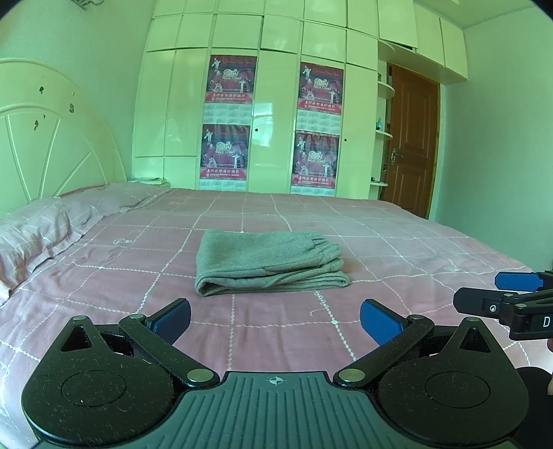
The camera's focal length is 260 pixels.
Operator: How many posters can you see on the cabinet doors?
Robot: There are four posters on the cabinet doors.
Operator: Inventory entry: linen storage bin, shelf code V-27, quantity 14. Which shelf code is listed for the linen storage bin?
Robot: The shelf code listed is V-27.
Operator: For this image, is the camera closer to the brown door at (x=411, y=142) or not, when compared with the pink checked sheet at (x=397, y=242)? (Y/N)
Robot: N
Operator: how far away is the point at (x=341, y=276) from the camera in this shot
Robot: 1.7 ft
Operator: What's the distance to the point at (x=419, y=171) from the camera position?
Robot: 8.6 ft
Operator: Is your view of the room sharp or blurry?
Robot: Mostly sharp and clear.
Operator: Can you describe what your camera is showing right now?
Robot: A black gripper is held over a large bed with a pink checked sheet and a folded grey-green cloth on it, in a room with pale green cabinets and a wooden door.
